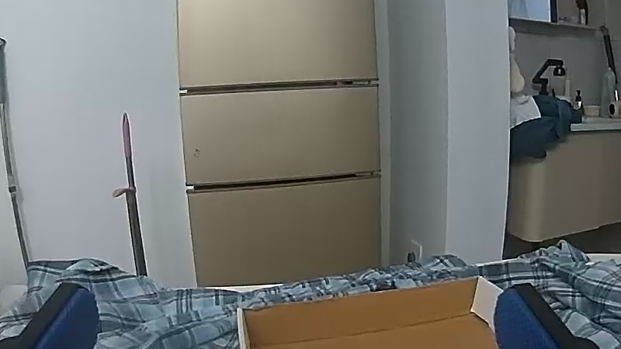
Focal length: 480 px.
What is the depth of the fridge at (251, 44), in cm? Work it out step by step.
True size ~ 51.2 cm
Endpoints: (179, 47), (375, 41)
Apparent size = sqrt((375 - 179)**2 + (47 - 41)**2) = 196 px
Depth = focal length * true size / apparent size = 480 * 51.2 / 196 = 125.4 cm
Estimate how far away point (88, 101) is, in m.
1.58
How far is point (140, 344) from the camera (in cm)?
35.8
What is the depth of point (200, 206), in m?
1.21
